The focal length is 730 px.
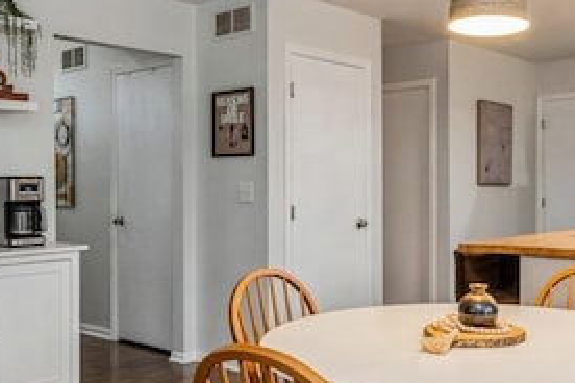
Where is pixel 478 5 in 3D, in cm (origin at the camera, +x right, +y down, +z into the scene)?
(53, -52, 198)

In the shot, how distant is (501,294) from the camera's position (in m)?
3.60

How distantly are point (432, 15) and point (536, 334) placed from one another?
343 centimetres

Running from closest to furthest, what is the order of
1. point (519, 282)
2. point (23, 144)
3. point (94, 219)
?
point (519, 282) → point (23, 144) → point (94, 219)

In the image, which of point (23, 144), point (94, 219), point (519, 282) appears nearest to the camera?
point (519, 282)

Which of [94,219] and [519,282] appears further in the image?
[94,219]

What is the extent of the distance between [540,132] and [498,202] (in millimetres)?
956

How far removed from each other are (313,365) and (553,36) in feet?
15.5

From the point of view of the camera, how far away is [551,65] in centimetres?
676

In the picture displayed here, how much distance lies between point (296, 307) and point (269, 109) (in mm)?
1195

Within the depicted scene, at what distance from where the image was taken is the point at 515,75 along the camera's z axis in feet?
21.6

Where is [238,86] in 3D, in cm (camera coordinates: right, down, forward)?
(-29, -65, 454)

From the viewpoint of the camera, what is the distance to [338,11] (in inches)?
191

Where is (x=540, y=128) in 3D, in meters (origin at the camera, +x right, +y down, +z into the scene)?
(2.42, -0.61, 6.81)

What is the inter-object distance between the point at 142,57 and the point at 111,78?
0.49 m

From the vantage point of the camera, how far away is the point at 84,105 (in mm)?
5727

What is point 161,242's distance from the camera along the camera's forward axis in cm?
505

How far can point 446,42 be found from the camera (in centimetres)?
579

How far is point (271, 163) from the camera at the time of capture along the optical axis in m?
4.38

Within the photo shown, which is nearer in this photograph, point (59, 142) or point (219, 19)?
point (219, 19)

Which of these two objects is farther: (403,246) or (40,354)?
(403,246)

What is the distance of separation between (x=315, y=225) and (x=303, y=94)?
2.75 feet

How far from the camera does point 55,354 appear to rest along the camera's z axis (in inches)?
146
